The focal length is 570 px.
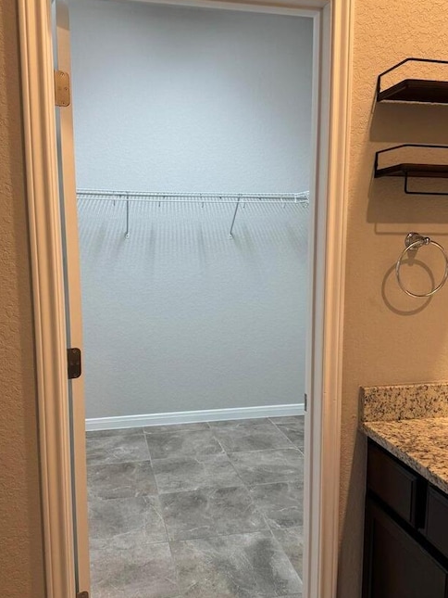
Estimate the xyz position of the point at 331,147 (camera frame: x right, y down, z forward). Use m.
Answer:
(0.30, -0.42, 1.61)

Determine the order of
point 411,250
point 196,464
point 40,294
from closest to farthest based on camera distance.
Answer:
1. point 40,294
2. point 411,250
3. point 196,464

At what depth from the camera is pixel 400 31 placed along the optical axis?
1644mm

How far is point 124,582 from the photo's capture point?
96.0 inches

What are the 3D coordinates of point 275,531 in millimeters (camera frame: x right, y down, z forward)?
(265, 1198, 2875)

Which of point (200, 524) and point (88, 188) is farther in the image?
point (88, 188)

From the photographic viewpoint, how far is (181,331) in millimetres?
4386

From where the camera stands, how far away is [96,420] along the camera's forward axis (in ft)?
14.1

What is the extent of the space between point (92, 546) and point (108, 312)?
73.8 inches

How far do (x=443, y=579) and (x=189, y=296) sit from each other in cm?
321

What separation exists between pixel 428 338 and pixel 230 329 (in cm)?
276

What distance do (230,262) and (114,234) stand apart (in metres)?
0.91

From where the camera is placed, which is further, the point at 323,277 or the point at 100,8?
the point at 100,8

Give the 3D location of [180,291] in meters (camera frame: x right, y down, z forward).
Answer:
(-0.34, -0.06, 4.36)

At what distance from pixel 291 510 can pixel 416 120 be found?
221cm

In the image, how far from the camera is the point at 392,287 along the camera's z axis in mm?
1740

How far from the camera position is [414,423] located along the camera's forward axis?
174 centimetres

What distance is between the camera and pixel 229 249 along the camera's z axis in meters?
4.43

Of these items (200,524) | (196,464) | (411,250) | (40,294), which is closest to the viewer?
(40,294)

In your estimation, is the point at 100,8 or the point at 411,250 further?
the point at 100,8

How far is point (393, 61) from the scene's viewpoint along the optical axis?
5.42 ft

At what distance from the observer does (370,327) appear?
174 cm

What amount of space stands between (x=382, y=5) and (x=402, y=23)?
3.1 inches
